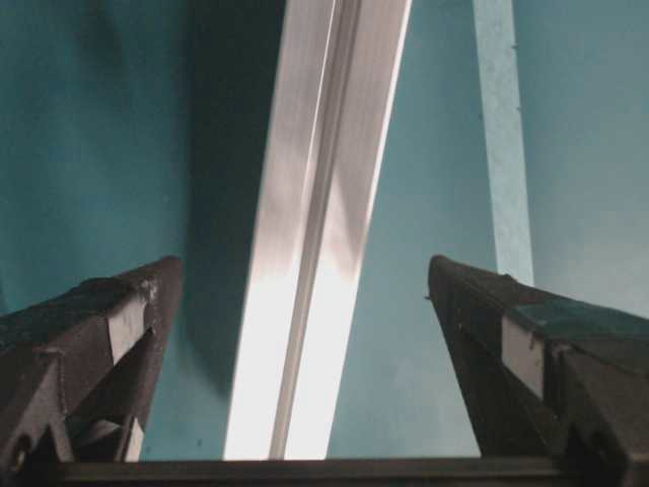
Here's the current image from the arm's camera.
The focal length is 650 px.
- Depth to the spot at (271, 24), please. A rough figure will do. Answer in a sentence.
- From the lens, the spot at (271, 24) is about 21 centimetres away.
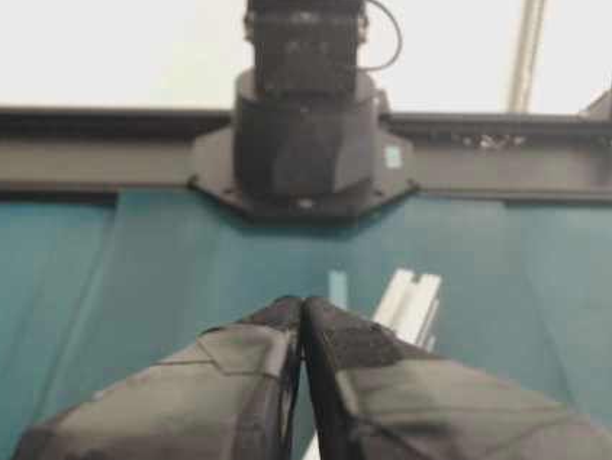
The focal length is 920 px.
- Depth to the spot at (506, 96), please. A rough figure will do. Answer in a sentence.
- From the lens, the spot at (506, 96) is about 139 centimetres away.
